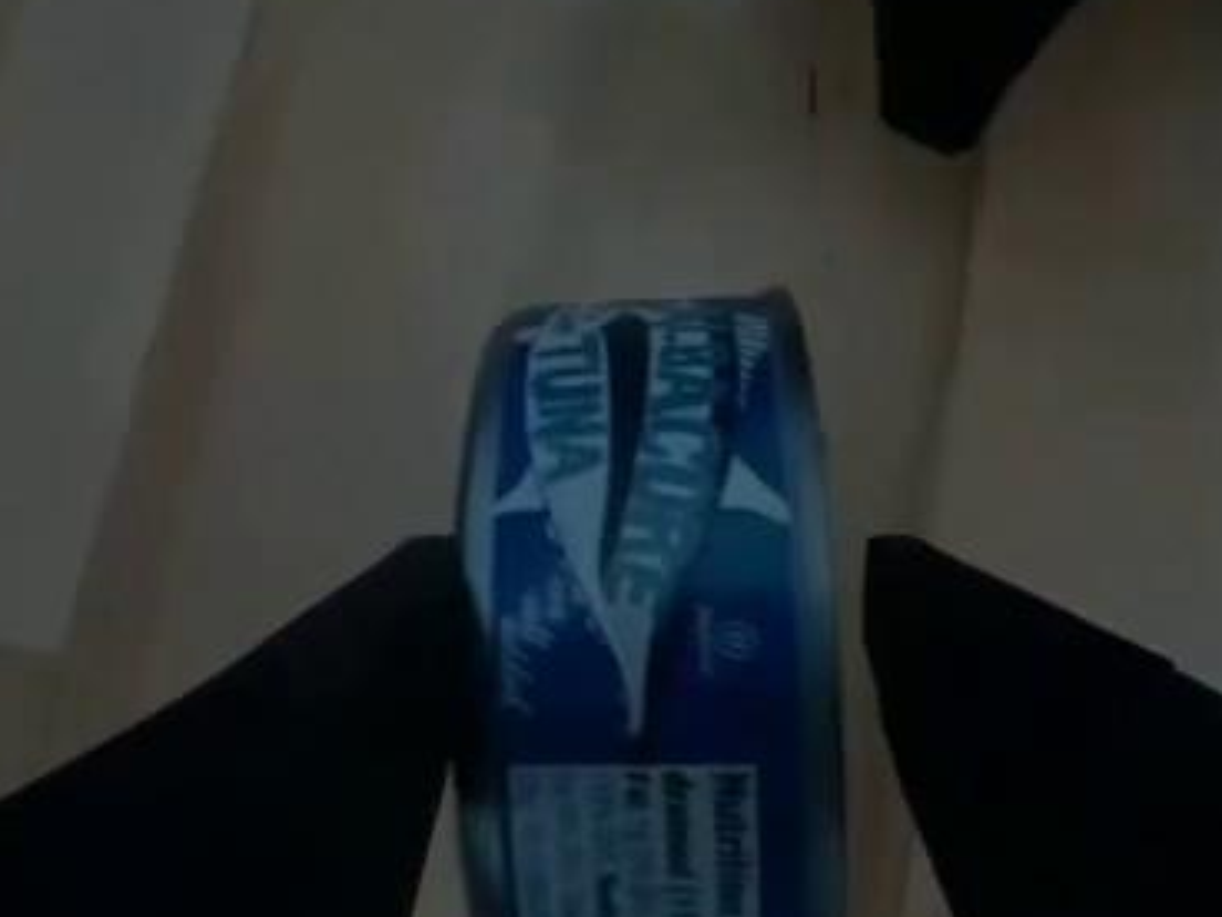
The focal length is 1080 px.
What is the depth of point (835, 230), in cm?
18.6
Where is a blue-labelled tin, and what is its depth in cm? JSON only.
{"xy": [655, 762], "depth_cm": 8.9}
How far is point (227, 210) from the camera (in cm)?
19.6
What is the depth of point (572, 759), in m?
0.090
